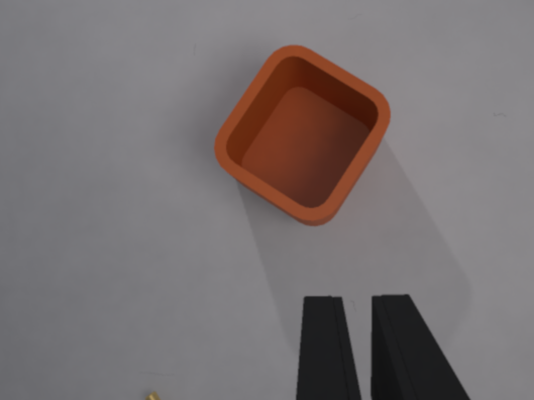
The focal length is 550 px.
to point at the spot at (305,38) how must the gripper move in left right and up down
[A] 2 mm to the left, 58 mm up [B] 2 mm to the left, 58 mm down

A

From what the wrist cam shows, up or down to be dead-on the spot at (432,100)?
[A] down [B] up

B

How far ahead along the tool axis is the bin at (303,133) from the TCP?
[A] 560 mm [B] 337 mm

B

In which lateral direction, left or right, does the spot at (432,100) sit relative to the gripper?
[A] right [B] left

A

